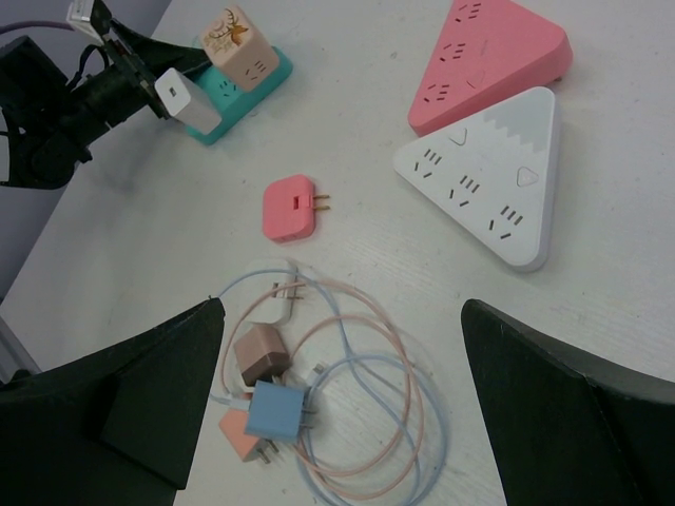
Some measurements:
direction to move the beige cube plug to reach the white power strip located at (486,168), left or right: right
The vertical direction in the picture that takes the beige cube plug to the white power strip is down.
